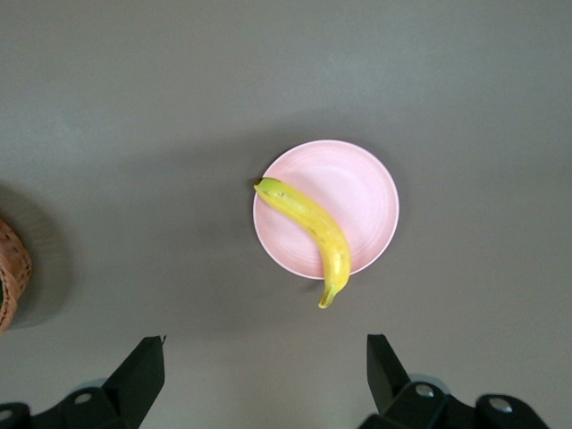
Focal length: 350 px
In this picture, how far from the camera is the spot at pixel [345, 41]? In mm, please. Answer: 432 mm
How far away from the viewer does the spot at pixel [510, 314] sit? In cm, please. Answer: 53.4 cm
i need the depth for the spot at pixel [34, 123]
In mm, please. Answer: 474 mm
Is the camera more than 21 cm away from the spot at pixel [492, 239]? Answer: Yes
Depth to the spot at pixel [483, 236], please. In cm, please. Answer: 50.0 cm
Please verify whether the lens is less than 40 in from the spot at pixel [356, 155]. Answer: Yes
